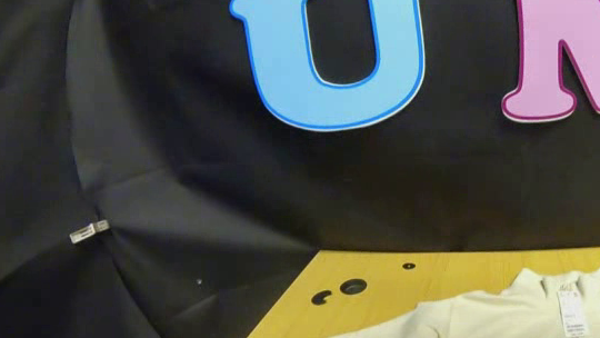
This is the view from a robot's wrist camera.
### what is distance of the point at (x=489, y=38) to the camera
roughly 42.6 cm

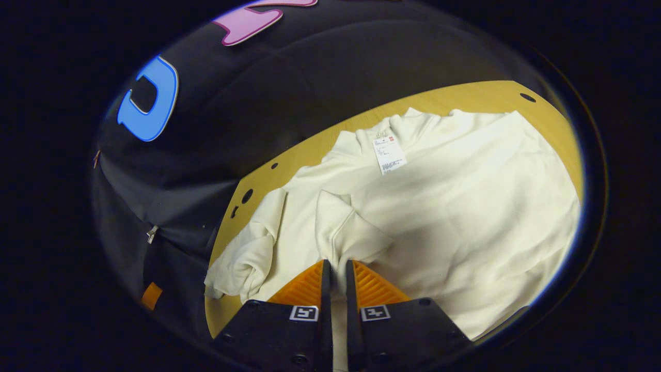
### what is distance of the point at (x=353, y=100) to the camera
roughly 32.5 cm

